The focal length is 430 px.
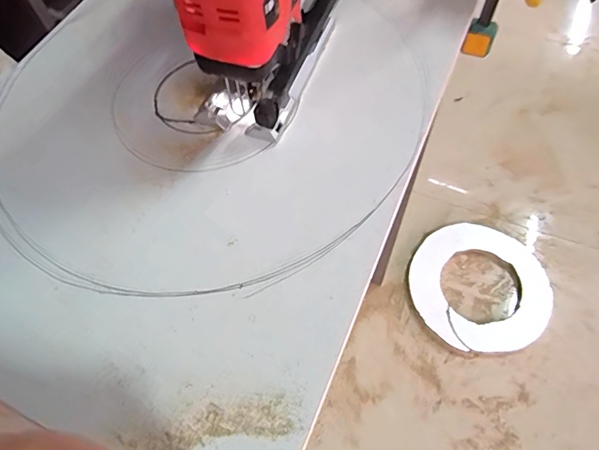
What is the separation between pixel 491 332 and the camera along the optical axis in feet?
3.33

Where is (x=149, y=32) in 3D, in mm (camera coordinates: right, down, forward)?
(-150, -192, 425)

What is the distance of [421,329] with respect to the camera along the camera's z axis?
3.383ft

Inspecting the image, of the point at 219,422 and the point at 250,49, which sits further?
the point at 250,49

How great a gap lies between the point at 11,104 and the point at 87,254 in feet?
0.65

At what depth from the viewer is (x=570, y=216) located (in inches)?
44.60

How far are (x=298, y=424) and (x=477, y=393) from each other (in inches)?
33.40

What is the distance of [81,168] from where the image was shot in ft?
1.17

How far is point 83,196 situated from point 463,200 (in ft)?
3.50

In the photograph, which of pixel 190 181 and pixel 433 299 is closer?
pixel 190 181

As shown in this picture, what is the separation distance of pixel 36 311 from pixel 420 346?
891 mm

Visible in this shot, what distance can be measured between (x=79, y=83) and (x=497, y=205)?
42.31 inches

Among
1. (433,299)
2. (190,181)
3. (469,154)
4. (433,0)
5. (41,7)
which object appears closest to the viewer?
(190,181)

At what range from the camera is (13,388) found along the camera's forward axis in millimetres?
272

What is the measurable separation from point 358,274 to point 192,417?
140mm

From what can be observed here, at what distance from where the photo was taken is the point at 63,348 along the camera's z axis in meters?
0.28

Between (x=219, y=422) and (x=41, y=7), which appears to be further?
(x=41, y=7)

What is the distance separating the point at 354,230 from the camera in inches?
12.40

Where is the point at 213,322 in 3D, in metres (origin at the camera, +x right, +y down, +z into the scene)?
(-0.059, 0.066, 0.290)

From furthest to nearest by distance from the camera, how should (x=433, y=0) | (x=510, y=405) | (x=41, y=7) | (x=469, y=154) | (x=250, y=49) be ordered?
(x=469, y=154)
(x=510, y=405)
(x=41, y=7)
(x=433, y=0)
(x=250, y=49)

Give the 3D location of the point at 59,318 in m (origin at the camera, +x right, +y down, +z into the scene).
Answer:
(-0.167, 0.065, 0.296)

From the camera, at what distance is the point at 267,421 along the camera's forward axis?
0.26m

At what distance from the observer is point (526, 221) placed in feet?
3.74
